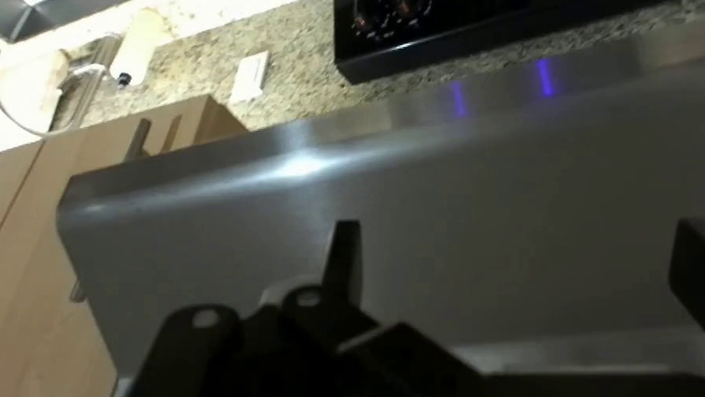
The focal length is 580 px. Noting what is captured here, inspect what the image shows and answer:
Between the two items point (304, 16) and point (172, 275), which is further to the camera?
point (304, 16)

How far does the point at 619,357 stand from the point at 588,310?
1.25 inches

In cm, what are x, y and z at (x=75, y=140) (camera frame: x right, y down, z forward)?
(-34.0, -7.3, 75.6)

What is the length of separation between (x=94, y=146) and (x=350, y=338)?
70.3 centimetres

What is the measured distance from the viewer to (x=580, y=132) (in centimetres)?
27.1

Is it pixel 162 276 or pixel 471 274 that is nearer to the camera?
pixel 471 274

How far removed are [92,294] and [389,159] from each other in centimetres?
25.4

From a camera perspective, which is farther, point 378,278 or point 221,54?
point 221,54

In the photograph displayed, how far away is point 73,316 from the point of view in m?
0.566

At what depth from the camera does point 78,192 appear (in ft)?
1.313

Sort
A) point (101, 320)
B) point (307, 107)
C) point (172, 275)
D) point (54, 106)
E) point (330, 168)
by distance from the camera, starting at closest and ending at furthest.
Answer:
1. point (330, 168)
2. point (172, 275)
3. point (101, 320)
4. point (307, 107)
5. point (54, 106)

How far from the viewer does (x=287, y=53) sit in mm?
1172

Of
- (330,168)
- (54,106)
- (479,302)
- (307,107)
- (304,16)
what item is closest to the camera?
(330,168)

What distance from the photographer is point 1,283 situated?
2.140ft

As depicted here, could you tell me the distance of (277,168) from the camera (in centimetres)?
33.4

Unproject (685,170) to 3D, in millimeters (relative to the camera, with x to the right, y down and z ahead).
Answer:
(164, -14, 270)

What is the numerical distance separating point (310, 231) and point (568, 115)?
164mm

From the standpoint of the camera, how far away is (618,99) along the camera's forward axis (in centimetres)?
25.9

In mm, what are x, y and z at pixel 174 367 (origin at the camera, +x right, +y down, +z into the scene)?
(-28, 27, 98)

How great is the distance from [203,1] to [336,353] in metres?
1.328

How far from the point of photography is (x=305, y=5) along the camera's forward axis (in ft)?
4.066

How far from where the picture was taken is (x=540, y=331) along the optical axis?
0.353 meters

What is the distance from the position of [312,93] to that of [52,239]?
21.06 inches
